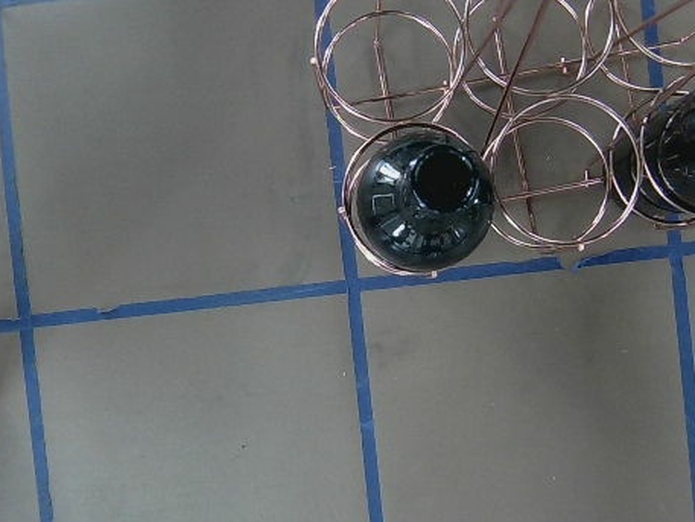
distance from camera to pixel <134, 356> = 52.7 cm
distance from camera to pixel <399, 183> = 33.3 cm
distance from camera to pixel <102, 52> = 53.4 cm
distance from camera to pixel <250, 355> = 52.2 cm
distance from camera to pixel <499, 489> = 50.9 cm
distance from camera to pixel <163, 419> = 52.5 cm
